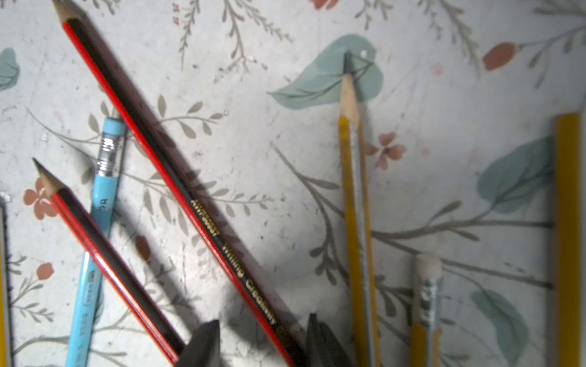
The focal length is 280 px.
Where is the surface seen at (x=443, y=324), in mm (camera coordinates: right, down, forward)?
(48, 42, 95)

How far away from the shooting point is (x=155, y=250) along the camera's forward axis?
0.10m

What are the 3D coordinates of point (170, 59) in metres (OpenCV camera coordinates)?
(-0.043, -0.040, 0.092)

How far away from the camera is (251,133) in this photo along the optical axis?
3.65 inches

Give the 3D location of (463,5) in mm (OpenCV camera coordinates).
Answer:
(47, -47, 82)

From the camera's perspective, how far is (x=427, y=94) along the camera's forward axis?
86 millimetres

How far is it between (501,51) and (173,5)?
3.98 inches

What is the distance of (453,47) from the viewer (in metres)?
0.08

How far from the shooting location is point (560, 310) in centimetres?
8.6

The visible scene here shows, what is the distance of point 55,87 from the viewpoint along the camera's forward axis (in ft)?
0.32

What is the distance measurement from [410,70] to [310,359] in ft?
0.29

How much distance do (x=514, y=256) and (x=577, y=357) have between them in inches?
1.04

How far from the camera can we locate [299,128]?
0.09 m

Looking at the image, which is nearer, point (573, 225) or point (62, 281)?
point (573, 225)

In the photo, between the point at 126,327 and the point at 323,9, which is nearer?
the point at 323,9

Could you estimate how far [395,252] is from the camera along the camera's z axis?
93 mm

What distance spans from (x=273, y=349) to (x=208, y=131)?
0.253ft

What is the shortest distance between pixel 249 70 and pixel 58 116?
0.08 metres

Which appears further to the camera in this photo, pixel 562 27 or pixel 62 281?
pixel 62 281

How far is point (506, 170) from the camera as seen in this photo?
0.09 metres

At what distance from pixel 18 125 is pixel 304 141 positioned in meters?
0.12
